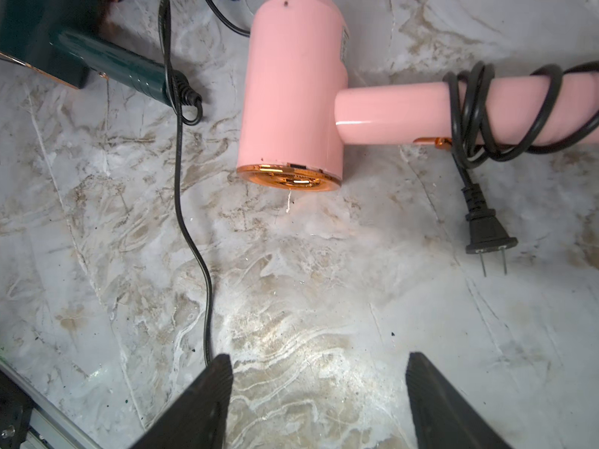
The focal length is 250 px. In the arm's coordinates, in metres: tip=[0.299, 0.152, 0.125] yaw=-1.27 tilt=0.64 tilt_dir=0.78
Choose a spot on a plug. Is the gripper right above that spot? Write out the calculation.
Plug: pixel (487, 230)
Where the gripper would land: (367, 306)
Error right in the picture ≈ 0.080 m
Error up in the picture ≈ 0.054 m
Picture right, in the arm's axes = (cos(yaw), sin(yaw)) = (cos(-1.27), sin(-1.27)) = (0.296, -0.955)
Picture up, in the arm's axes = (-sin(yaw), cos(yaw)) = (0.955, 0.296)
Move = error right × picture right + error up × picture up = 0.080 × (0.296, -0.955) + 0.054 × (0.955, 0.296) = (0.075, -0.060) m
Target = tip + move = (0.299, 0.152) + (0.075, -0.060) = (0.374, 0.092) m
Distance to move = √(0.075² + (-0.060)²) = 0.096 m
Lined up (within 0.02 m)? 0.096 ≥ 0.02, so no
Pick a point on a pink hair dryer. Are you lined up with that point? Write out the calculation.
Pink hair dryer: pixel (293, 90)
Where the gripper would land: (367, 306)
Error right in the picture ≈ -0.031 m
Error up in the picture ≈ 0.130 m
Picture right, in the arm's axes = (cos(yaw), sin(yaw)) = (cos(-1.27), sin(-1.27)) = (0.296, -0.955)
Picture up, in the arm's axes = (-sin(yaw), cos(yaw)) = (0.955, 0.296)
Move = error right × picture right + error up × picture up = -0.031 × (0.296, -0.955) + 0.130 × (0.955, 0.296) = (0.115, 0.068) m
Target = tip + move = (0.299, 0.152) + (0.115, 0.068) = (0.414, 0.220) m
Distance to move = √(0.115² + 0.068²) = 0.134 m
Lined up (within 0.02 m)? 0.134 ≥ 0.02, so no
